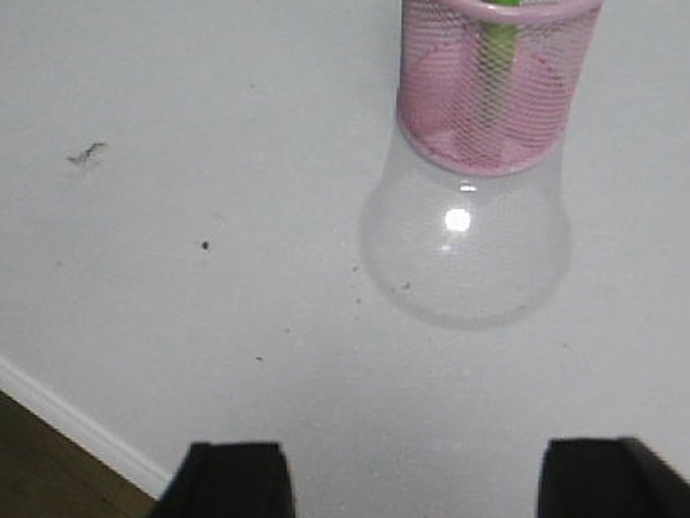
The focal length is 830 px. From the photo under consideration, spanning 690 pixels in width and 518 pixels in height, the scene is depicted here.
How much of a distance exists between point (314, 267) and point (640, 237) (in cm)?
14.2

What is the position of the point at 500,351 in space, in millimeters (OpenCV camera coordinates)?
(63, 37, 331)

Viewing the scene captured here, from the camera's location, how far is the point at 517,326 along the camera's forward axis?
0.34m

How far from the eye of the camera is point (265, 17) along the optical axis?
0.43 m

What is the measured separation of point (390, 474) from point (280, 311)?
81mm

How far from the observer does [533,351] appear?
330 millimetres

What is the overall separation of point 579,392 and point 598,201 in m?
0.09

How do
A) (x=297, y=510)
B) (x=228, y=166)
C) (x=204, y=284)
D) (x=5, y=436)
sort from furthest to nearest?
(x=5, y=436)
(x=228, y=166)
(x=204, y=284)
(x=297, y=510)

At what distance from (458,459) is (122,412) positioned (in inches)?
5.08

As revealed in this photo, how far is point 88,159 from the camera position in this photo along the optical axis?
38.4 cm

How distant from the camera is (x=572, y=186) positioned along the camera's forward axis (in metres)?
0.37

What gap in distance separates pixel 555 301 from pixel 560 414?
0.05 metres

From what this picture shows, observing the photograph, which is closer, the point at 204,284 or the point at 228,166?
the point at 204,284

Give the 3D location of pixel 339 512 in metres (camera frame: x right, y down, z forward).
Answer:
(-0.002, 0.092, 0.301)

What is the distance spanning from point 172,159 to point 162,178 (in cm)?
1.1

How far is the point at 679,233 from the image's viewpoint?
14.03 inches

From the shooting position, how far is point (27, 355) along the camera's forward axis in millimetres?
335

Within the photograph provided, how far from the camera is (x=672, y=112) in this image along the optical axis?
39.1 centimetres

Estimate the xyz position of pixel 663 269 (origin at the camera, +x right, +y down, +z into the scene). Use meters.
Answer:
(0.136, 0.004, 0.348)

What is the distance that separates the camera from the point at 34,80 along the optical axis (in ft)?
1.34

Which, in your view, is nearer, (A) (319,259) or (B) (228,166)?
(A) (319,259)

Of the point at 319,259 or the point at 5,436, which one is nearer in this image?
the point at 319,259

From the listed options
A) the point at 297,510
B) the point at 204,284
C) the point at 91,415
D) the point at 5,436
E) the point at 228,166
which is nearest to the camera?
the point at 297,510
